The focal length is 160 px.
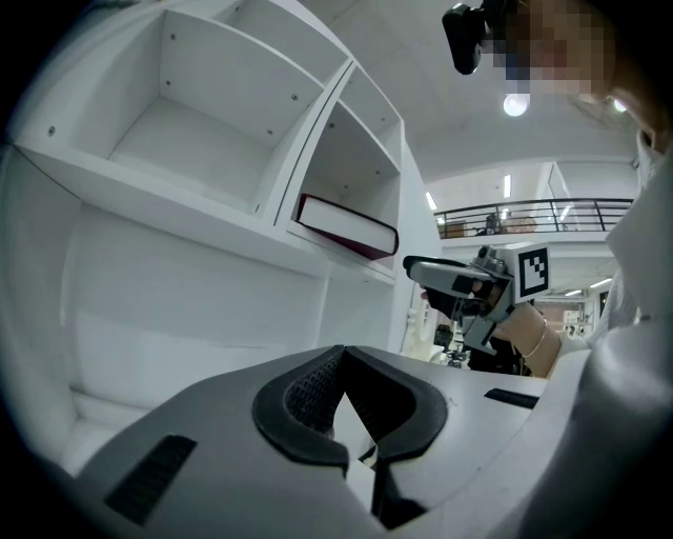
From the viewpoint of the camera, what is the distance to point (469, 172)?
313.5 centimetres

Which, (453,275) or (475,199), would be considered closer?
(453,275)

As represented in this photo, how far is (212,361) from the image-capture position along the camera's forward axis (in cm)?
29.7

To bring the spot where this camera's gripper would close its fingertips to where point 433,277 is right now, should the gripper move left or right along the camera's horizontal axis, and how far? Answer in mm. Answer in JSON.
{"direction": "right", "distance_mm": 93}

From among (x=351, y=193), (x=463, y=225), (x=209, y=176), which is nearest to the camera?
(x=209, y=176)

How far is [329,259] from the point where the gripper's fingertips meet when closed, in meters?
0.140

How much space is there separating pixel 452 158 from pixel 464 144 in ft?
1.604

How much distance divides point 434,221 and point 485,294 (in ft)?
6.238

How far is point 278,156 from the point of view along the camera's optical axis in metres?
0.249

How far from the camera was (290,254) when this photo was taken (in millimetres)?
237

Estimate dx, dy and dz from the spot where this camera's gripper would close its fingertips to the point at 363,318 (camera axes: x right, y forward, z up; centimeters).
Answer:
(5.2, 29.4, -7.7)

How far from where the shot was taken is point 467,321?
0.528ft

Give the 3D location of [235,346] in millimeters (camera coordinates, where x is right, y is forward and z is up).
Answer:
(-270, 339, -200)

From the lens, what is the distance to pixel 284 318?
437mm

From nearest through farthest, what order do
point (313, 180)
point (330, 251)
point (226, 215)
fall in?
point (226, 215)
point (330, 251)
point (313, 180)

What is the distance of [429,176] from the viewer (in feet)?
12.500

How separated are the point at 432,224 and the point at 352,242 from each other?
1.770 m

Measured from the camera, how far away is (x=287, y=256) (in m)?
0.258

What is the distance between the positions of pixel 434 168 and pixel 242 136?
16.096ft

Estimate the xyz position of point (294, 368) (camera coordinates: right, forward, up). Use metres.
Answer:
(-0.023, 0.072, -0.051)

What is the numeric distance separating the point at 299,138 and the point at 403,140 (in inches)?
18.53

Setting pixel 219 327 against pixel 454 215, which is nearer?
pixel 219 327

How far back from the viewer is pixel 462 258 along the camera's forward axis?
9.818ft

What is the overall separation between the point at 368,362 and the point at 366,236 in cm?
18.1

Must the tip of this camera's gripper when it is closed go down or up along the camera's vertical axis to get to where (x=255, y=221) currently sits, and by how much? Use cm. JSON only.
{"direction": "up", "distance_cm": 10.5}

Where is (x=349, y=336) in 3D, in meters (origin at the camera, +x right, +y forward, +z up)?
(0.025, 0.422, -0.188)
